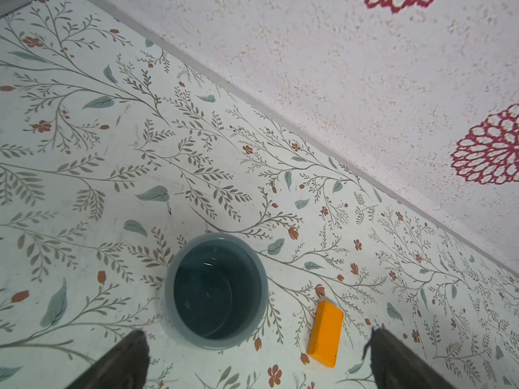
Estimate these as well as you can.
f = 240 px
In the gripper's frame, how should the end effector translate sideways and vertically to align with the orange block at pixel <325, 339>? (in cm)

The gripper should go 7.1cm to the right and 14.7cm down.

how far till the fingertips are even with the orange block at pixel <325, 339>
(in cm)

Close to 10.7cm.

